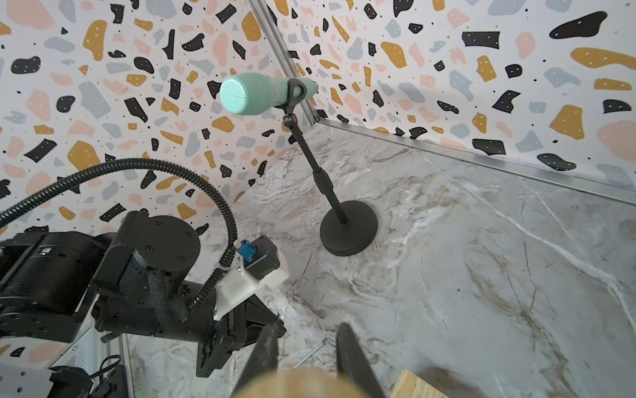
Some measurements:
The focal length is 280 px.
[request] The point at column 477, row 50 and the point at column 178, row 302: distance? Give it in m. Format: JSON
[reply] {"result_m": 0.511}
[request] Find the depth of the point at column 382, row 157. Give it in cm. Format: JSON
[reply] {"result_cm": 64.1}
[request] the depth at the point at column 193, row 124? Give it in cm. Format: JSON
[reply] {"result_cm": 71.4}
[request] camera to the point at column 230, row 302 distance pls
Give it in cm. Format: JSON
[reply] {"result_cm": 29.7}
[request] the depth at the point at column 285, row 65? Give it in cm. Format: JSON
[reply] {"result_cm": 78.8}
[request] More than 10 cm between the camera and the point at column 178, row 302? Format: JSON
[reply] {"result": true}
